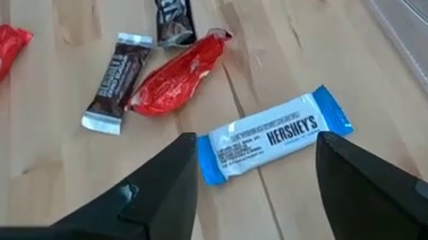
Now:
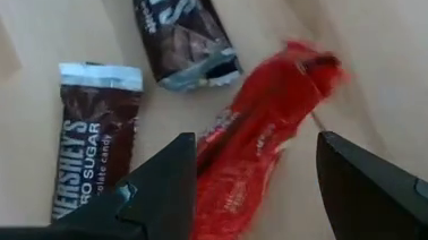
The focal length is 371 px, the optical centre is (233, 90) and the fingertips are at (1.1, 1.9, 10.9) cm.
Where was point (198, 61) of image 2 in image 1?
[176, 35]
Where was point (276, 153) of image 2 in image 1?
[200, 77]
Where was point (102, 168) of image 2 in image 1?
[124, 75]
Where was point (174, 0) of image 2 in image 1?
[173, 11]
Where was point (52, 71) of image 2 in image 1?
[114, 39]
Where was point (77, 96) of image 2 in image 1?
[122, 47]
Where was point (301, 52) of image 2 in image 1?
[218, 31]
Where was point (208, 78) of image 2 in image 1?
[179, 44]
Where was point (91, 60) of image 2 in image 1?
[132, 33]
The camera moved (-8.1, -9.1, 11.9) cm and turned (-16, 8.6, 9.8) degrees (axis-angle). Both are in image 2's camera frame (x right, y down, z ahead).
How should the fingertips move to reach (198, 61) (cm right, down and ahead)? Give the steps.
Same point in image 1: (176, 35)
Lens distortion: small
Without the rotation = (176, 35) rotated by (16, -8.6, -9.8) degrees = (90, -65)
Shift in y = -65 - 61 = -126 px
Pixels from centre = -65 - 90 = -155 px
Depth = (focal length * move down - pixels from centre * move ahead) / shift = (371 * (-9.1) - (-155) * 11.9) / (-126) = (-3376.1 - (-1844.5)) / (-126) = -1531.6 / (-126) = 12.2 cm
Right of the camera = (x - centre x) * depth / focal length = (198 - 233) * 12.2 / 371 = -1.2 cm
Down from the camera = (y - centre y) * depth / focal length = (61 - 90) * 12.2 / 371 = -1.0 cm
Offset = (right, down, depth) - fingertips = (-1.2, -1.0, 12.2) - (1.1, 1.9, 10.9) = (-2.3, -2.9, 1.3) cm
Between the fingers? no
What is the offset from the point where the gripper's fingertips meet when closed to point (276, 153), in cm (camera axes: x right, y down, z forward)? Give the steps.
Same point in image 1: (200, 77)
Lens distortion: small
Without the rotation = (200, 77) rotated by (16, -8.6, -9.8) degrees = (128, -21)
Shift in y = -21 - 153 = -174 px
Pixels from centre = -21 - 90 = -111 px
Depth = (focal length * move down - pixels from centre * move ahead) / shift = (371 * (-9.1) - (-111) * 11.9) / (-174) = (-3376.1 - (-1320.9)) / (-174) = -2055.2 / (-174) = 11.8 cm
Right of the camera = (x - centre x) * depth / focal length = (276 - 233) * 11.8 / 371 = 1.4 cm
Down from the camera = (y - centre y) * depth / focal length = (153 - 90) * 11.8 / 371 = 2.0 cm
Offset = (right, down, depth) - fingertips = (1.4, 2.0, 11.8) - (1.1, 1.9, 10.9) = (0.3, 0.1, 0.9) cm
Between the fingers? maybe
